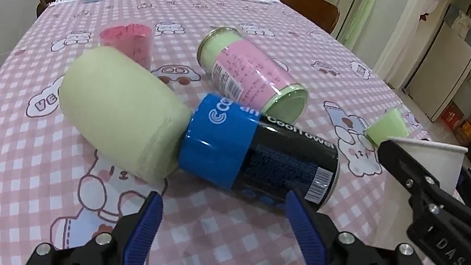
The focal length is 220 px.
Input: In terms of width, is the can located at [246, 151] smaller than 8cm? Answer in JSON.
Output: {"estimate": true}
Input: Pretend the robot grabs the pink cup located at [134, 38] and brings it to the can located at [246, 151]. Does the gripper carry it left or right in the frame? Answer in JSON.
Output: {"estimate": "right"}
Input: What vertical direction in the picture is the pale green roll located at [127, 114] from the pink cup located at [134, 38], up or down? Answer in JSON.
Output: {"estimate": "down"}
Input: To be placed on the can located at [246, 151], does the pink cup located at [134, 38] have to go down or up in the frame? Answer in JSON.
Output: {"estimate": "down"}
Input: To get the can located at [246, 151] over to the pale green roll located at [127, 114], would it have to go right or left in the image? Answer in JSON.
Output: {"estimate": "left"}
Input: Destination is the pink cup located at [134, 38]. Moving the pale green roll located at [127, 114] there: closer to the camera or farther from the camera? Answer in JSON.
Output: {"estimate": "farther"}
